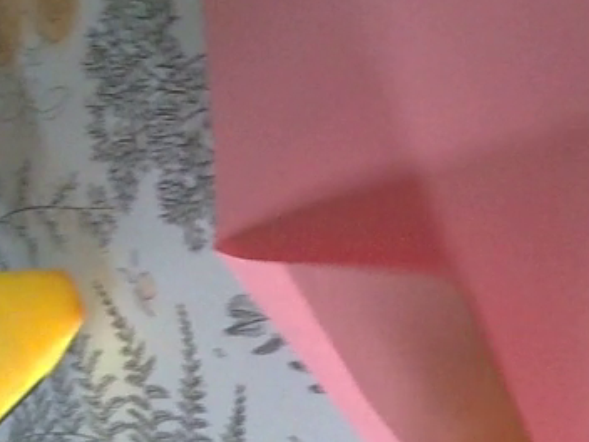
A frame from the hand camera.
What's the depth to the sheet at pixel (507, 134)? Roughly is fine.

approximately 100 millimeters

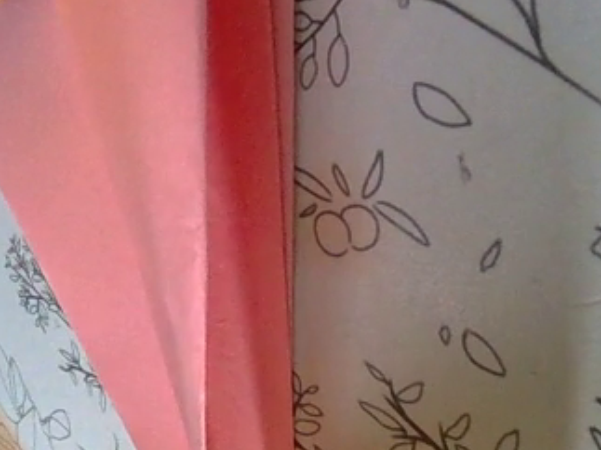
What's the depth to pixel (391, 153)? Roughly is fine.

approximately 73 millimeters

